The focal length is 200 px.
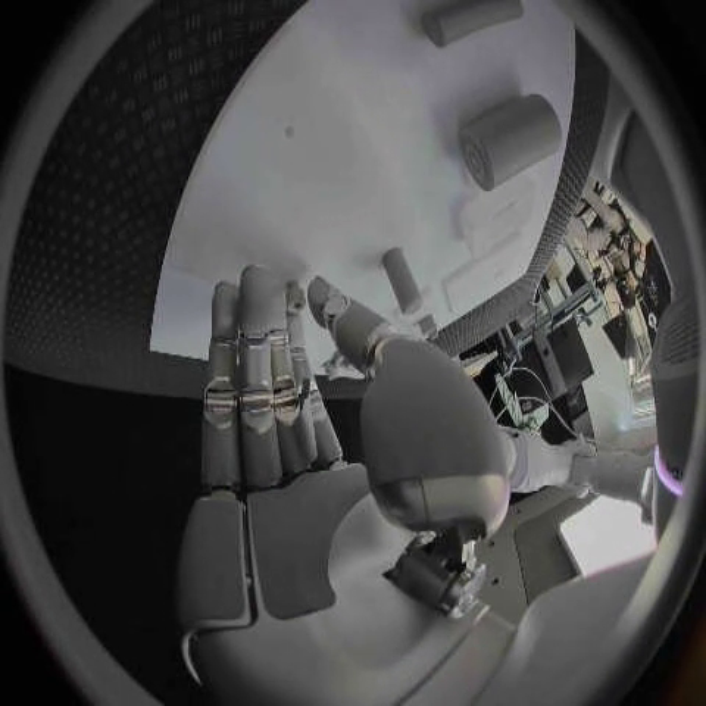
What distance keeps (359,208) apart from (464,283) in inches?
7.34

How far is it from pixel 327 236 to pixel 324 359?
18.1 centimetres

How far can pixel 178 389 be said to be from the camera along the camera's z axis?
22.0 centimetres

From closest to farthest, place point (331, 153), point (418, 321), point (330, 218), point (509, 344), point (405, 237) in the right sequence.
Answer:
1. point (331, 153)
2. point (330, 218)
3. point (405, 237)
4. point (418, 321)
5. point (509, 344)

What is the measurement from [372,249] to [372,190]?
4.4 centimetres

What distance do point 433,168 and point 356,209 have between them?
55 millimetres

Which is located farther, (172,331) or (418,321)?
(418,321)

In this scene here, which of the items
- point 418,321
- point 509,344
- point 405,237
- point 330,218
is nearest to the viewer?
point 330,218

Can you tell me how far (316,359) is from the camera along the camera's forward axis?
27.9 cm

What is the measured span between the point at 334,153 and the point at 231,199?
0.182ft

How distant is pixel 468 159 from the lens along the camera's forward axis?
0.09 m

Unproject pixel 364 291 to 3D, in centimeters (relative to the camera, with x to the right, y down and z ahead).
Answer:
(1.5, -4.7, 18.7)

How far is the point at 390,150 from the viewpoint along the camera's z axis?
8.5cm

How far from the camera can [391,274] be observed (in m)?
0.13

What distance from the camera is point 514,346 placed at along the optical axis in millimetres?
1021

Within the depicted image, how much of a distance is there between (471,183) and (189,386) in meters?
0.37

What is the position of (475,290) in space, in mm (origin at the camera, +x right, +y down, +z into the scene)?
(197, -78, 263)

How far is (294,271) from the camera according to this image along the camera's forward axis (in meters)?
0.14

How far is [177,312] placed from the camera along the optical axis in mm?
117

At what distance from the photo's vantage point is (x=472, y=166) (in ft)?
0.28

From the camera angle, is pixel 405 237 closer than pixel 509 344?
Yes

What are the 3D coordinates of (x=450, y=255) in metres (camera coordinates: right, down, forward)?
(0.105, -0.080, 0.177)

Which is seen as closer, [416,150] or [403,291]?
[416,150]
